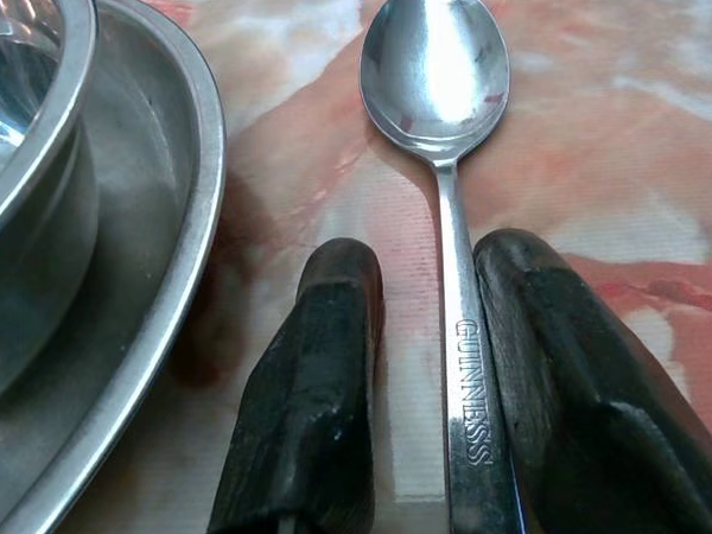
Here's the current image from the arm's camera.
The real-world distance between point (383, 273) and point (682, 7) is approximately 12.5 cm.
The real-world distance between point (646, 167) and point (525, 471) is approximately 8.7 cm.
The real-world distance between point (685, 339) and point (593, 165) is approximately 4.9 cm.
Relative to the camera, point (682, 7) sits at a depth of 14.0 cm.
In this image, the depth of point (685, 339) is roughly 9.6 cm.
